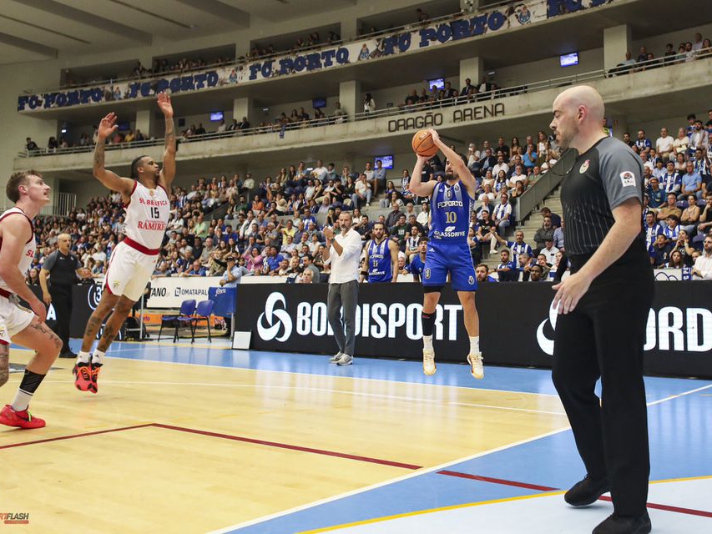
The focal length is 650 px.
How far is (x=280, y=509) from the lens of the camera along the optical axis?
291cm

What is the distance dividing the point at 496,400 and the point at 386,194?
1622 cm

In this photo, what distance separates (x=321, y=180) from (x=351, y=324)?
50.7 feet

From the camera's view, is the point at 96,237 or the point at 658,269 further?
the point at 96,237

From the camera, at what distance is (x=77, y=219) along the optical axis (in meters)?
34.2

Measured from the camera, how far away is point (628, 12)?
22039mm

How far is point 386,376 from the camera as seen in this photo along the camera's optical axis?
8604 millimetres

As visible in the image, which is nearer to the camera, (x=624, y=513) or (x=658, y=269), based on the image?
(x=624, y=513)

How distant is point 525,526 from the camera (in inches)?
107

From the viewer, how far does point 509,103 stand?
23376 millimetres

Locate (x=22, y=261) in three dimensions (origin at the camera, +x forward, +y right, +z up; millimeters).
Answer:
(4603, -2369, 38)

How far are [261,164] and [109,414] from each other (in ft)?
93.4

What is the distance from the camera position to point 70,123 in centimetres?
3881

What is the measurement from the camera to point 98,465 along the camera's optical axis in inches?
145

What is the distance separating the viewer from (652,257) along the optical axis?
13528 millimetres

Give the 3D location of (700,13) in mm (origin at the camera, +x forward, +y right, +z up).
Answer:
(22069, 11654, 8564)

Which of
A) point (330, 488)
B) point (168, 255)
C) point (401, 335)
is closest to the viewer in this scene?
point (330, 488)

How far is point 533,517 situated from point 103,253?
26.3 metres

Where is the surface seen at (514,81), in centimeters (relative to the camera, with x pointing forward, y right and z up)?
(2743, 667, 782)

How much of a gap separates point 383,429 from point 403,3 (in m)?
27.2

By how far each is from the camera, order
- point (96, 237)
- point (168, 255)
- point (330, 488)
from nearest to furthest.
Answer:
point (330, 488), point (168, 255), point (96, 237)

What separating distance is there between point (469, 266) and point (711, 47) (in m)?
17.4

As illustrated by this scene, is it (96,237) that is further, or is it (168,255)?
(96,237)
